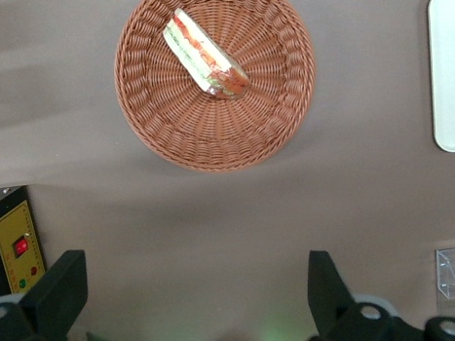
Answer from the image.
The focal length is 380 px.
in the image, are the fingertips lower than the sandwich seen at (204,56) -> Yes.
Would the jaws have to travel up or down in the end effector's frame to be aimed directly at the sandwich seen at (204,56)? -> Shift up.
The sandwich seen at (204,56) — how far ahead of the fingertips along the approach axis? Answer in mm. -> 401 mm from the fingertips.
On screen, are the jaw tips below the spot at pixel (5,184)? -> Yes.
